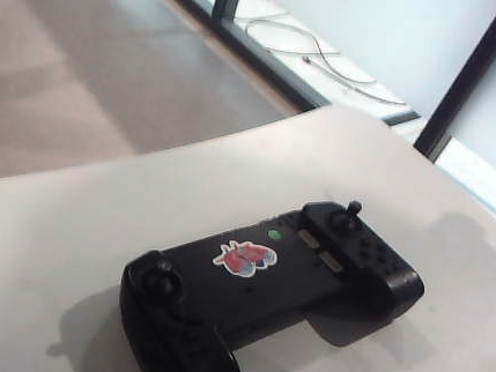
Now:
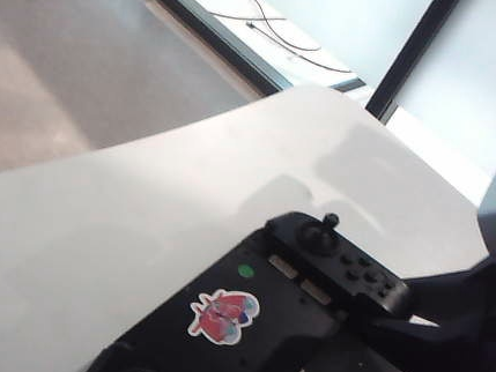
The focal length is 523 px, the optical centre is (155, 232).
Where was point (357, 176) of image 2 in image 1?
[376, 178]
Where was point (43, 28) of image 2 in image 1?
[109, 64]
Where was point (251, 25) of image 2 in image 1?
[307, 60]
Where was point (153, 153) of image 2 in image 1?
[193, 153]
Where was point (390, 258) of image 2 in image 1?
[399, 245]
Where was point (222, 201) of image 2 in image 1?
[250, 193]
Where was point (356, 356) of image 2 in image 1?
[358, 318]
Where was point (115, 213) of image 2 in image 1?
[158, 197]
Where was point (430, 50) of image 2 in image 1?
[482, 80]
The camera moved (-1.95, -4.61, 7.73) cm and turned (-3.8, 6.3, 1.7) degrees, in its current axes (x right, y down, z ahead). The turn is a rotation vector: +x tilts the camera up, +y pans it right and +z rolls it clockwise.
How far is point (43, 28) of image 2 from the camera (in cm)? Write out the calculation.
In image 1: (109, 64)
Lens distortion: small
With the camera's turn undone = (109, 64) rotated by (3.8, -6.3, -1.7) degrees = (43, 24)
Disparity in y = 24 − 28 = -4 px, too small to triangulate
Depth ≈ 180.2 cm
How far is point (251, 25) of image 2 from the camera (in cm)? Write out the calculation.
In image 1: (307, 60)
Lens distortion: small
With the camera's turn undone = (307, 60) rotated by (3.8, -6.3, -1.7) degrees = (244, 22)
Disparity in x = 244 − 251 = -7 px, too small to triangulate
Depth ≈ 207.3 cm
